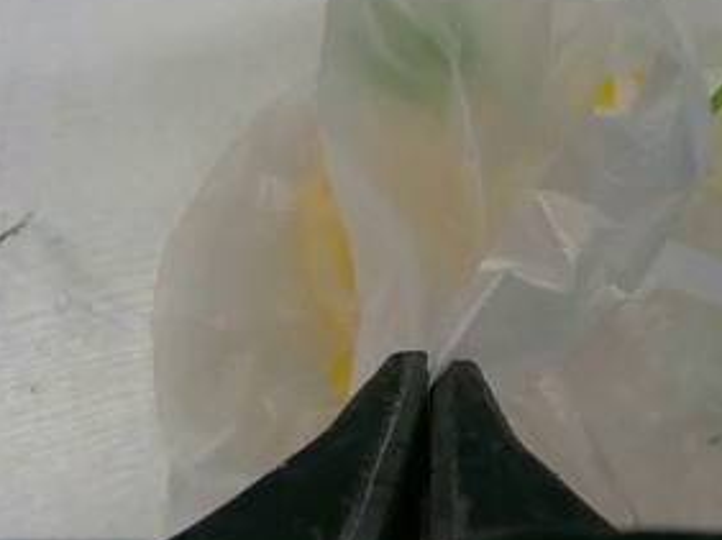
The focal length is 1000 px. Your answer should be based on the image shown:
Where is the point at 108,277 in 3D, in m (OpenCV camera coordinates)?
(-0.074, 0.002, 0.310)

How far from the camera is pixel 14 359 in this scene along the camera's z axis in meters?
0.30

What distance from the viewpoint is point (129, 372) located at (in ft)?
1.00

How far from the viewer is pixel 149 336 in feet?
1.01

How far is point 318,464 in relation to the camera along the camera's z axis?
4.10 inches

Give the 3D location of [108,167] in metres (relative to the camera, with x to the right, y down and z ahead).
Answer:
(-0.076, -0.032, 0.317)

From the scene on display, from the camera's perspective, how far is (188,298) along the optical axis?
0.31 meters

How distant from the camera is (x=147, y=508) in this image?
11.67 inches

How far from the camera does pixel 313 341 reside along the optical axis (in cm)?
29.4

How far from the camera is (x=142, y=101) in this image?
1.064 feet

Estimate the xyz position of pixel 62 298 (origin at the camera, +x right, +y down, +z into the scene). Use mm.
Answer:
(-87, 8, 306)

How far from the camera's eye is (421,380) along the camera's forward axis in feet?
0.46

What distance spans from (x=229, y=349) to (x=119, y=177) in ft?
0.21
